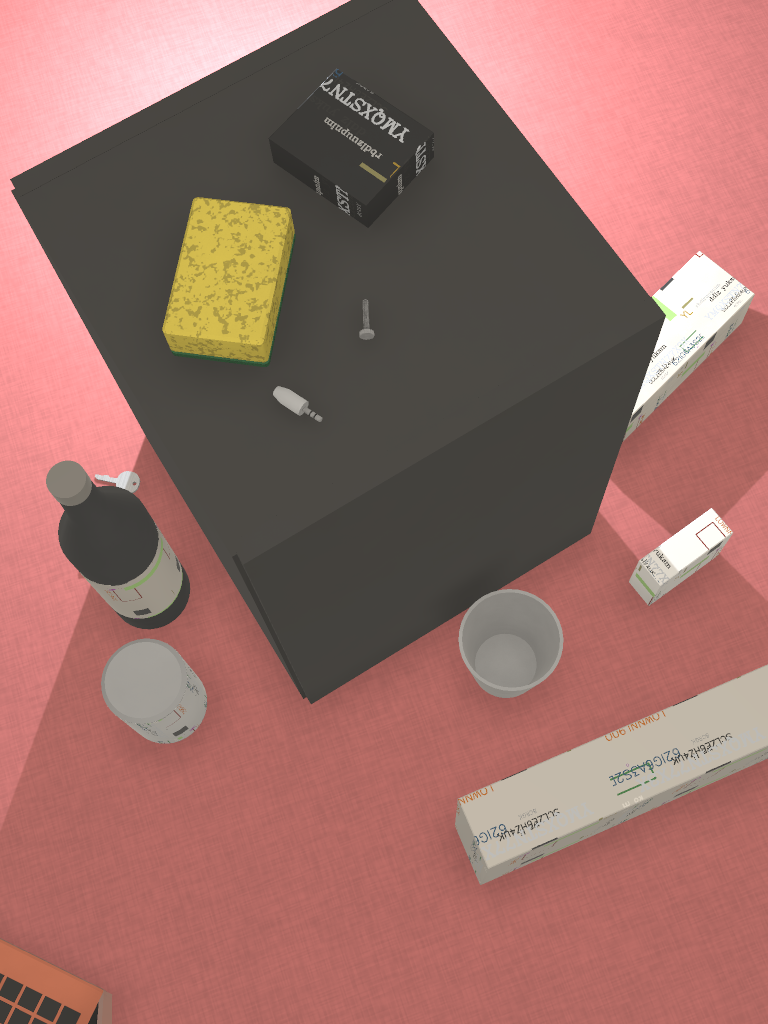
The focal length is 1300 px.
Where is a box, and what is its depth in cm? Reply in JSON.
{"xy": [352, 147], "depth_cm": 85.2}
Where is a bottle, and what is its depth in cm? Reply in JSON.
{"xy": [118, 548], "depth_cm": 104.7}
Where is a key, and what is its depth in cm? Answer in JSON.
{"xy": [123, 480], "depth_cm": 128.4}
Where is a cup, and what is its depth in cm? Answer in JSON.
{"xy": [510, 642], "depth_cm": 121.3}
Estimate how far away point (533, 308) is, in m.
0.84
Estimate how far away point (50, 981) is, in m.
1.12
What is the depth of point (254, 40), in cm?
145.8
